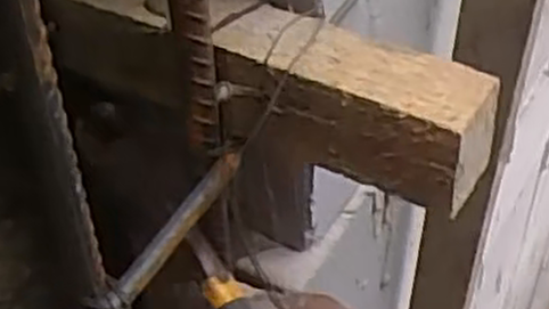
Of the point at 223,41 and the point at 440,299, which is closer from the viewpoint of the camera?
the point at 223,41

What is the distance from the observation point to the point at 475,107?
0.892ft

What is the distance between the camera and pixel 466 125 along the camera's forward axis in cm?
26.7

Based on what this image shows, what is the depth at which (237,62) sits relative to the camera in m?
0.302

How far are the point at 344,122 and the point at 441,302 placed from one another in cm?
29.9

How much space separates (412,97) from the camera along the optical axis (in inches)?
10.89

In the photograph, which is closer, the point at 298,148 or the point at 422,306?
the point at 298,148

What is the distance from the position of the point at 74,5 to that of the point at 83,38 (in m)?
0.014

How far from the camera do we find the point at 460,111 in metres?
0.271

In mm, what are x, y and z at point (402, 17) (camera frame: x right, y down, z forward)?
(58, -61, 404)

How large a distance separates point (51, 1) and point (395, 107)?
14.3 centimetres

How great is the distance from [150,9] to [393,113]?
9.9 centimetres

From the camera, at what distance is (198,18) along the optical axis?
0.282 metres

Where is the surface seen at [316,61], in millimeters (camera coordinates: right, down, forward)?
(14, -30, 293)

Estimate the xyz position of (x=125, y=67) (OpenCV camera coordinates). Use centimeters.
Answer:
(-5.5, -3.2, 33.7)

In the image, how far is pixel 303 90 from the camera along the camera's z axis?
291mm

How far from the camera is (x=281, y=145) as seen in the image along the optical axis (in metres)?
0.317

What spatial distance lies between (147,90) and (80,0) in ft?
0.132

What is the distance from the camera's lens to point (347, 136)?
0.292 m

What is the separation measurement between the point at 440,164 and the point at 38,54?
0.405 feet
